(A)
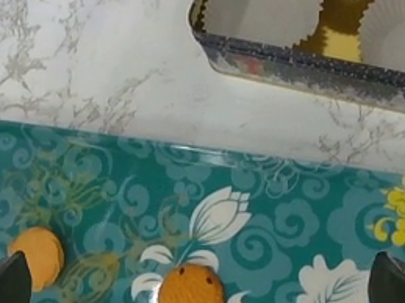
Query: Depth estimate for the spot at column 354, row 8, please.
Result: About 0.372 metres.
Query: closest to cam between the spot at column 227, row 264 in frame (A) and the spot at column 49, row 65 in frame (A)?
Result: The spot at column 227, row 264 in frame (A), it seems.
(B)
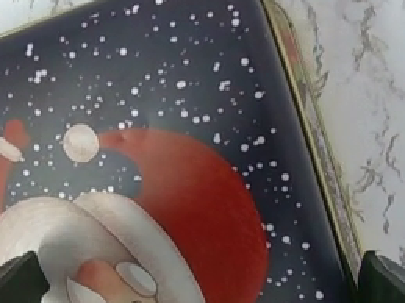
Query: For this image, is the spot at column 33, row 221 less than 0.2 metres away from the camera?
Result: yes
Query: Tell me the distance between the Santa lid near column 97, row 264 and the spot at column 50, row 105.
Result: Around 0.040 metres, point to point.
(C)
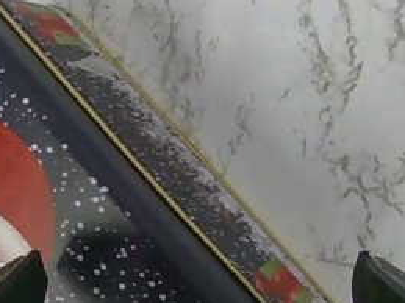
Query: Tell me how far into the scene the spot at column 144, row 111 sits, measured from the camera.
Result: Estimated at 0.197 metres.
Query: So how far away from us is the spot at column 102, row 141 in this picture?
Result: Depth: 0.157 metres.
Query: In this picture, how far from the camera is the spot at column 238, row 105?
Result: Looks like 0.203 metres.
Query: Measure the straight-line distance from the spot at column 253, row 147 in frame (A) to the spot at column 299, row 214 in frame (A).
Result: Roughly 0.054 metres in a straight line.
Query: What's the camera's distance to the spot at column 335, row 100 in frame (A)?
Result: Roughly 0.389 metres.
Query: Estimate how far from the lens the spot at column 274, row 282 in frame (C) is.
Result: 0.164 metres.
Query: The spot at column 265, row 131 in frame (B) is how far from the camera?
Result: Approximately 0.132 metres.
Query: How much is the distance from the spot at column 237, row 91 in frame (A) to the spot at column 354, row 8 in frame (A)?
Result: About 0.090 metres.
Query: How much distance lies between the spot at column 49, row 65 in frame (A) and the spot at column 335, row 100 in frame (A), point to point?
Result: Estimated: 0.208 metres.
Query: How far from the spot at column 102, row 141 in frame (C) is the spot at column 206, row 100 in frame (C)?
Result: About 0.058 metres, straight-line.
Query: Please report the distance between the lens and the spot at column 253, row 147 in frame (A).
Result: Roughly 0.393 metres from the viewpoint.
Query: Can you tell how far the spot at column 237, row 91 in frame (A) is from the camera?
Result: 0.407 metres, roughly.
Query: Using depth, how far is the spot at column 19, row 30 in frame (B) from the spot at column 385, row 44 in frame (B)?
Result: Close to 0.105 metres.
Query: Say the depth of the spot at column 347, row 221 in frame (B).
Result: 0.190 metres, roughly.
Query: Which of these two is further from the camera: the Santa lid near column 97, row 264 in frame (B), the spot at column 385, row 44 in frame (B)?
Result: The spot at column 385, row 44 in frame (B) sits farther back.
